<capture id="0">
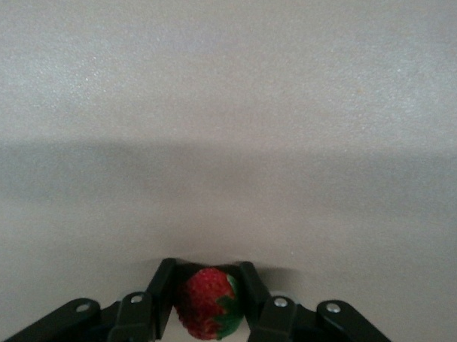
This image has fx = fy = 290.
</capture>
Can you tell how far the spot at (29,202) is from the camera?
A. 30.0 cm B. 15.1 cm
B
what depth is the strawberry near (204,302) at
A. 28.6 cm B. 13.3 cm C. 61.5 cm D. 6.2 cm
B
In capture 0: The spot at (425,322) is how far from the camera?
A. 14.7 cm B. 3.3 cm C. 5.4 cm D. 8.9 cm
A
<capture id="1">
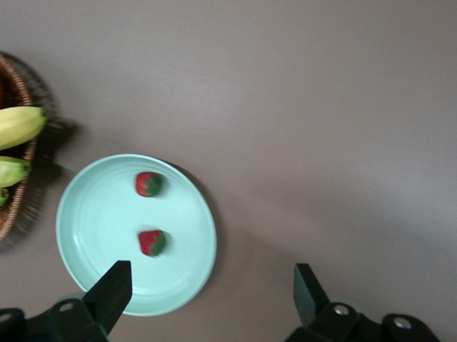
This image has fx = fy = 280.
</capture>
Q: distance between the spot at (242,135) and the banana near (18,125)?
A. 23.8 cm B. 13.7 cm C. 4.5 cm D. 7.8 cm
A
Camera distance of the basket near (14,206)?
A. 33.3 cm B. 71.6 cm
A
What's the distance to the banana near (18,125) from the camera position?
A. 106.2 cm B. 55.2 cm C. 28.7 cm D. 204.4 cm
C
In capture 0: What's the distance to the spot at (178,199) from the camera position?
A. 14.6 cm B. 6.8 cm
A
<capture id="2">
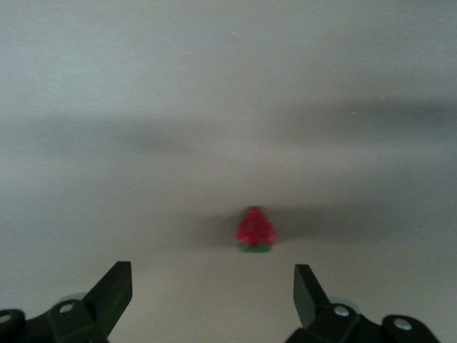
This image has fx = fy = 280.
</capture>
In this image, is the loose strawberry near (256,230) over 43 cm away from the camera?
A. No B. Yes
A
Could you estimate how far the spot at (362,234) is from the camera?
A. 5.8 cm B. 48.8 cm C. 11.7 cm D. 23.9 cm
D
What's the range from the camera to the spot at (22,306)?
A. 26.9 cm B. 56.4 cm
A
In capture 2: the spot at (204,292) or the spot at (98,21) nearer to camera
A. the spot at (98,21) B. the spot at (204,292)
A
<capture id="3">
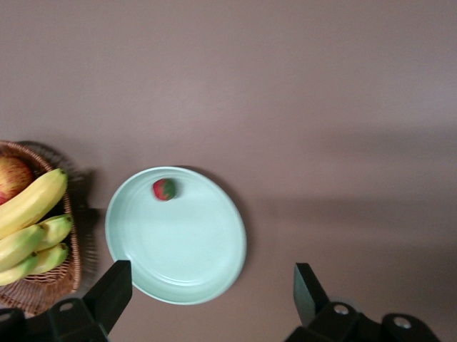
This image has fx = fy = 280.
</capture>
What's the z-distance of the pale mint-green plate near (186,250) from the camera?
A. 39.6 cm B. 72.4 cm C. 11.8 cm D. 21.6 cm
A
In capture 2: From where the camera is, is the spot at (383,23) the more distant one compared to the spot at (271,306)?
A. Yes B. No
B
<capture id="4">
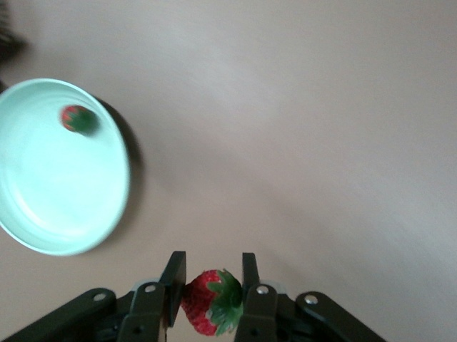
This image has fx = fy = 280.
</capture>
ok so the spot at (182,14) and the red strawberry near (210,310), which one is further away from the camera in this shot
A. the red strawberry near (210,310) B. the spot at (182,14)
B
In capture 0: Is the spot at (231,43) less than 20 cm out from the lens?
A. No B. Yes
B
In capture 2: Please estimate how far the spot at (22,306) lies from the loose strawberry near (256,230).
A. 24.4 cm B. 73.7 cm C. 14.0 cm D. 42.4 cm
A
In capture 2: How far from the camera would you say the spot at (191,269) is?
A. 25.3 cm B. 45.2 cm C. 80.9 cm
A
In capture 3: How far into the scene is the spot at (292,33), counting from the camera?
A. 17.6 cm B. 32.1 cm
B
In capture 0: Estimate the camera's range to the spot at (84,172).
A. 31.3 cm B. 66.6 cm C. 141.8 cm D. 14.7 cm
D
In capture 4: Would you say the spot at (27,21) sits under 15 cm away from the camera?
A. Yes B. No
B
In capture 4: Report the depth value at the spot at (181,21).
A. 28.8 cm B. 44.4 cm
A
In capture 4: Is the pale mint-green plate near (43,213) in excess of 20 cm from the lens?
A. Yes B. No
A
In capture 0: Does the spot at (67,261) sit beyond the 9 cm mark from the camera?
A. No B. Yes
B
